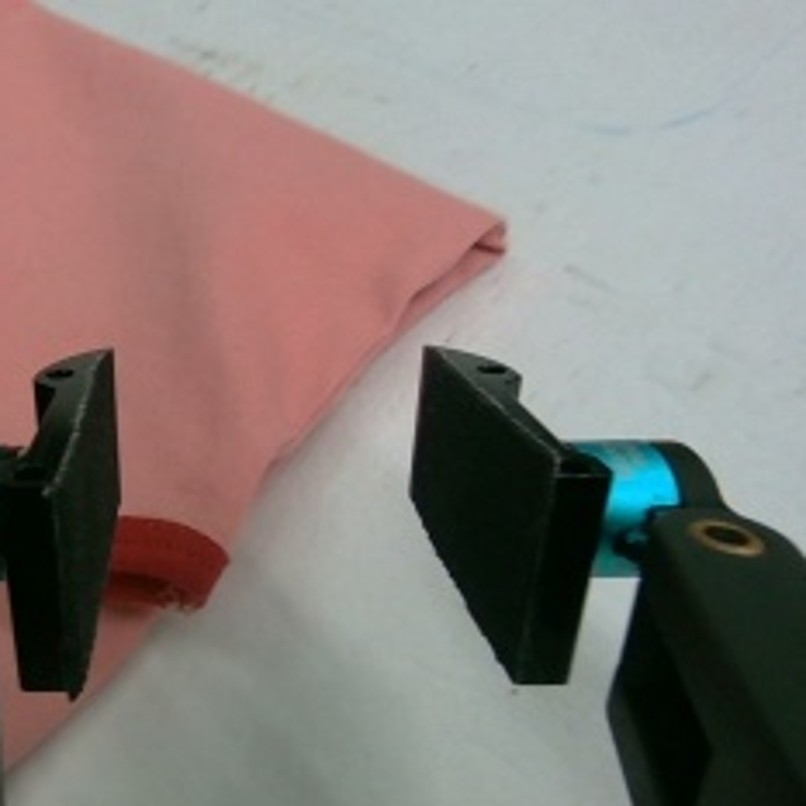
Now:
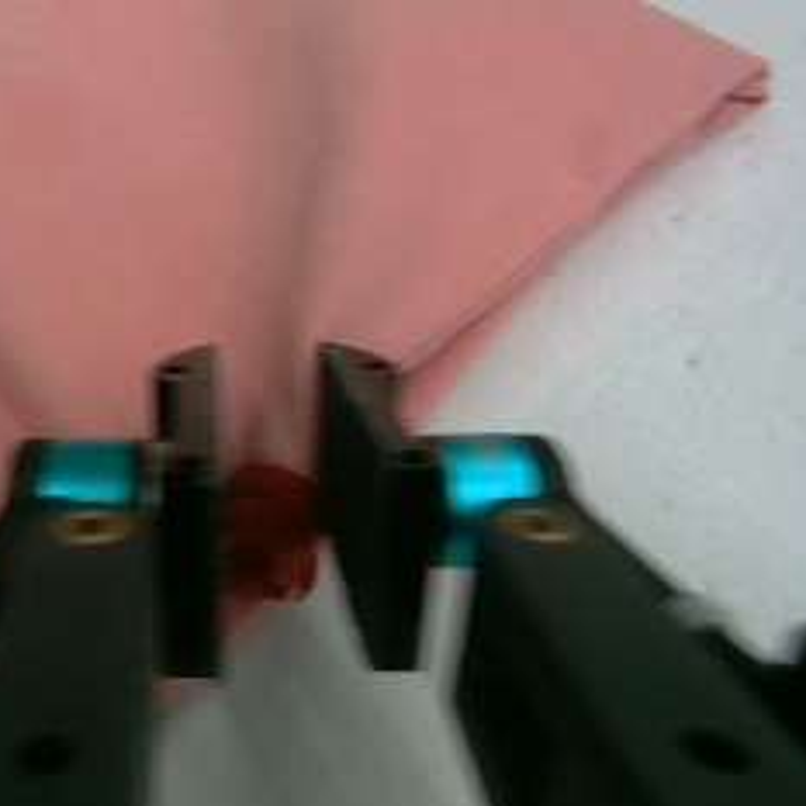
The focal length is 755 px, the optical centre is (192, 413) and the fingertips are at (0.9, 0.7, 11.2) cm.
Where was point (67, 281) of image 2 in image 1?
out of view
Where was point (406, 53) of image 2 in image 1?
[247, 220]
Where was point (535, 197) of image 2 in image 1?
[345, 325]
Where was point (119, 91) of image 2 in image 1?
[24, 251]
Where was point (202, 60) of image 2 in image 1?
[91, 226]
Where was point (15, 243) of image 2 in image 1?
out of view
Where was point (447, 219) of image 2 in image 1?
[278, 346]
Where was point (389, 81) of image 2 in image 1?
[234, 241]
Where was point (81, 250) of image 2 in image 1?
out of view
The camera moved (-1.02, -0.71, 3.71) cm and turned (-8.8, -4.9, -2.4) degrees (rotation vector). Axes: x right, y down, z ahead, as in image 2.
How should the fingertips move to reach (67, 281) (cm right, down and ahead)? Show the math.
In image 1: out of view, so can't triangulate
Depth by eye ≈ 14.4 cm
Right of the camera = (x - centre x) · depth / focal length = (67 - 192) · 14.4 / 755 = -2.4 cm
Down from the camera = (y - centre y) · depth / focal length = (281 - 413) · 14.4 / 755 = -2.5 cm
Offset = (right, down, depth) - fingertips = (-2.4, -2.5, 14.4) - (0.9, 0.7, 11.2) = (-3.3, -3.2, 3.2) cm
Between the fingers? no
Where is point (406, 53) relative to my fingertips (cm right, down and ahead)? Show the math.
In image 1: (247, 220)
Lens distortion: small
Without the rotation = (247, 220) rotated by (8.8, 4.9, 2.4) degrees = (328, 92)
Parallax in x = 328 - 406 = -78 px
Pixels from centre = 328 - 192 = 136 px
Depth = (focal length · move right - pixels from centre · move ahead) / parallax = (755 · (-1.02) - 136 · 3.71) / (-78) = (-770.1 - 504.56) / (-78) = -1274.66 / (-78) = 16.3 cm
Right of the camera = (x - centre x) · depth / focal length = (406 - 192) · 16.3 / 755 = 4.6 cm
Down from the camera = (y - centre y) · depth / focal length = (53 - 413) · 16.3 / 755 = -7.8 cm
Offset = (right, down, depth) - fingertips = (4.6, -7.8, 16.3) - (0.9, 0.7, 11.2) = (3.7, -8.5, 5.1) cm
Between the fingers? no
